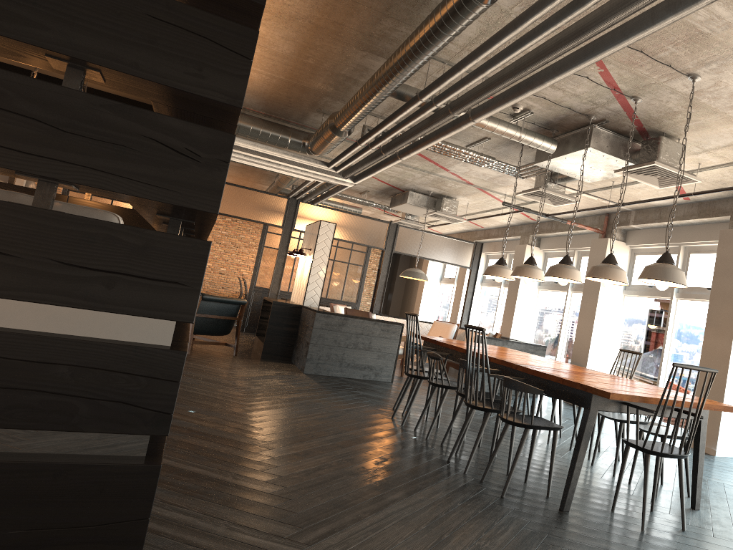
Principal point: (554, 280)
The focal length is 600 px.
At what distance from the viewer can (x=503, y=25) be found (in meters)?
4.10

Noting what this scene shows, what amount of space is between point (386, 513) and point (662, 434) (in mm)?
2194

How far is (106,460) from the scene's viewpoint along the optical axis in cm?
196

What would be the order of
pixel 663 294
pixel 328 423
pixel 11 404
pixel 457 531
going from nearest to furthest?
1. pixel 11 404
2. pixel 457 531
3. pixel 328 423
4. pixel 663 294

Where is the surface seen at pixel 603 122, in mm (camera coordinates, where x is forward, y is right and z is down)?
(5562, 441, -1483)

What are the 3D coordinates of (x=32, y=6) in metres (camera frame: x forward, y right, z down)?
(1.82, -1.60, -0.84)

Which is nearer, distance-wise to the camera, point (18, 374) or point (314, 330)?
point (18, 374)

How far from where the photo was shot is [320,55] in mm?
5187

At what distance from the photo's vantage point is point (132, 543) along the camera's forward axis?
77.7 inches

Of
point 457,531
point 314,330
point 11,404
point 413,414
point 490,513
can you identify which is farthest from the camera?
point 314,330

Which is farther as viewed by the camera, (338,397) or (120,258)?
(338,397)

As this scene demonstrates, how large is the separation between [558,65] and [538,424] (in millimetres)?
2327

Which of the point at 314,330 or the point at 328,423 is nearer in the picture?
the point at 328,423

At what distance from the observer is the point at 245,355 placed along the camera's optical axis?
27.7 ft

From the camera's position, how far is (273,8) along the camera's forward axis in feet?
14.6

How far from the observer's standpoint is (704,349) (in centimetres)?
725

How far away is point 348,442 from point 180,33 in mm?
3251

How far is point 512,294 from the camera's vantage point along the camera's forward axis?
469 inches

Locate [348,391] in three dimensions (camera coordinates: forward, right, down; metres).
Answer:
(6.88, -2.38, 1.27)

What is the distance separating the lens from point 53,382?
1.86 m

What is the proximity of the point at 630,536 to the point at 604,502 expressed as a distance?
2.09 feet

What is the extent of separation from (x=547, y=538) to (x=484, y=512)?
1.46 ft

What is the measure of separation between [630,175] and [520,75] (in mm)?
2199
